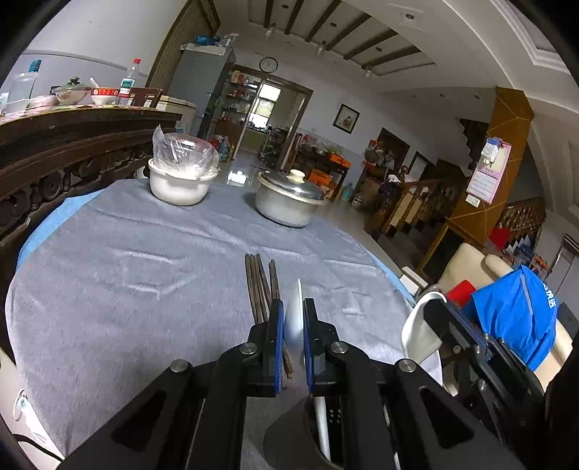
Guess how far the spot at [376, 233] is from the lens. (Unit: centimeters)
320.3
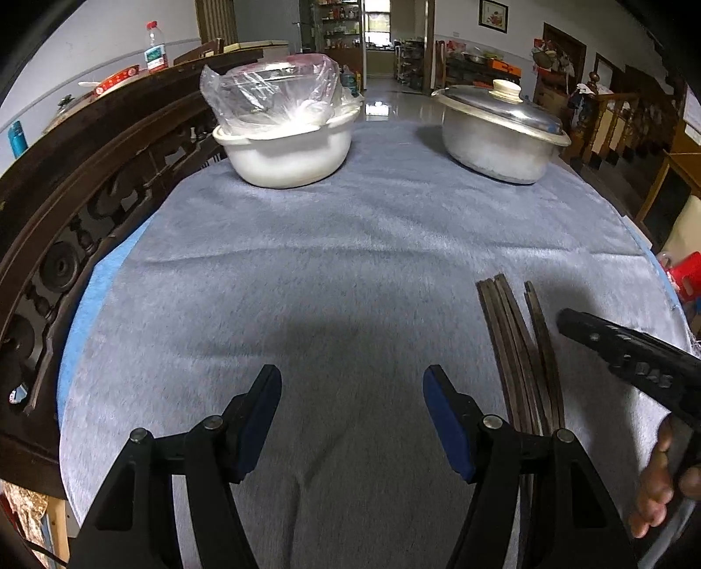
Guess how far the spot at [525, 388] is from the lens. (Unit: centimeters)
14.9
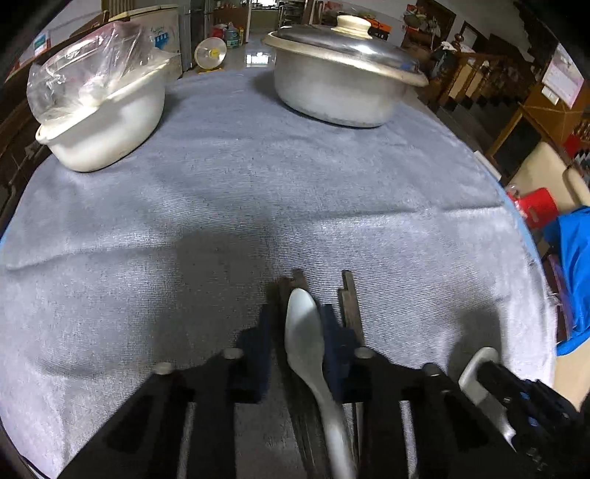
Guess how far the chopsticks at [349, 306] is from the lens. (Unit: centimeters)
14.1
